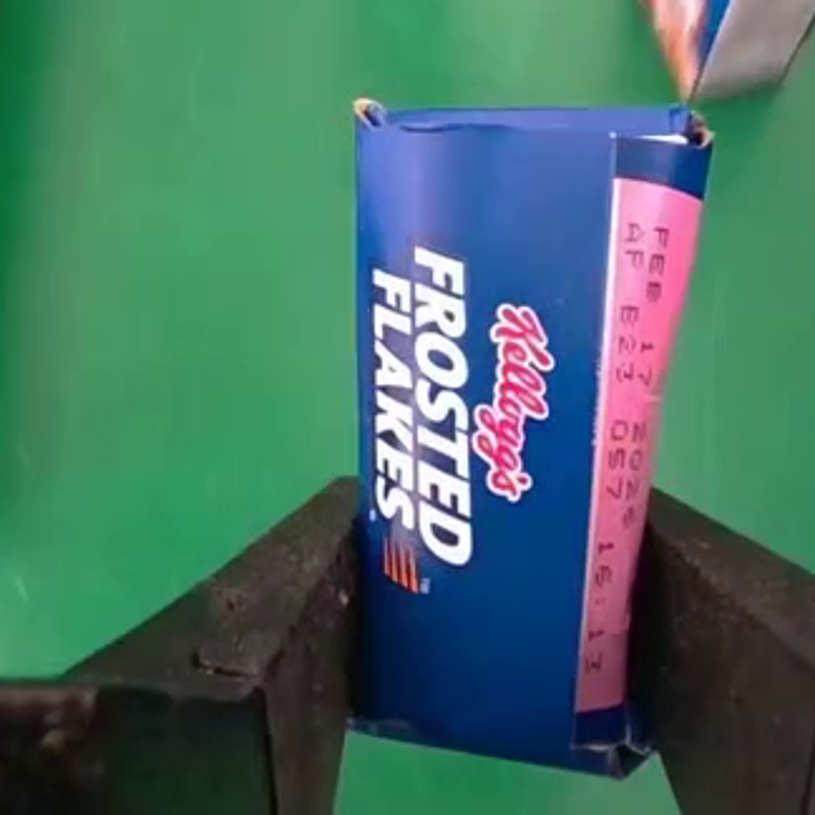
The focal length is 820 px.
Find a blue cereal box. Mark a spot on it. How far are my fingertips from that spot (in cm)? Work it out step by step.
Where the fingertips would meet: pixel (490, 512), depth ≈ 11.0 cm
Blue cereal box: pixel (526, 207), depth ≈ 7.6 cm
Ahead = object depth - fingertip depth = 7.6 - 11.0 = -3.4 cm
Right of the fingertips ≈ 0.0 cm
Down from the fingertips ≈ -3.4 cm
Total distance = √(ahead² + right² + down²) = √((-3.4)² + 0.0² + (-3.4)²) = 4.8 cm
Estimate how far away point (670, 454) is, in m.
0.29
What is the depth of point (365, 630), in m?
0.09
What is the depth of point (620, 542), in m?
0.08
